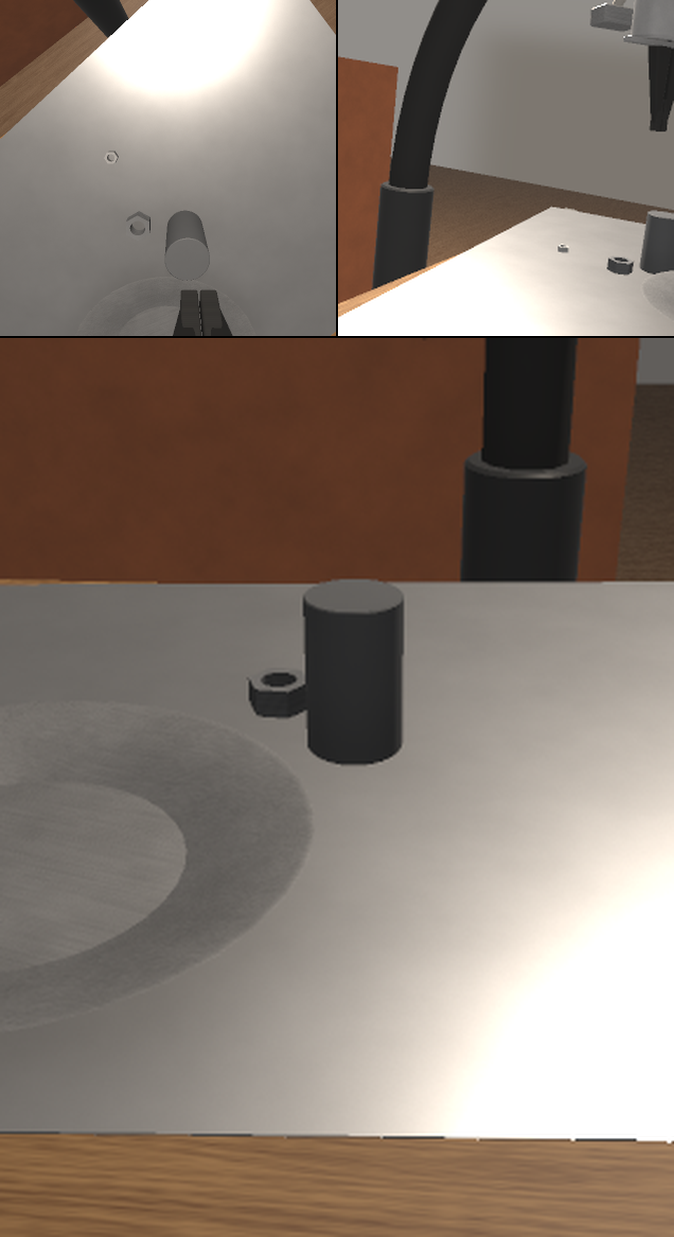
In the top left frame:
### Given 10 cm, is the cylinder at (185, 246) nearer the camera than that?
No

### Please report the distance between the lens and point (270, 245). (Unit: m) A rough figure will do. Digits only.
0.32

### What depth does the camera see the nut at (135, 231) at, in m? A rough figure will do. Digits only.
0.31

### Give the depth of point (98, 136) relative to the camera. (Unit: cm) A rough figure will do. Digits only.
29

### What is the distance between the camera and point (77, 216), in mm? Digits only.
315

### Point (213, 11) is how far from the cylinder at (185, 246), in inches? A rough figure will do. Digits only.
9

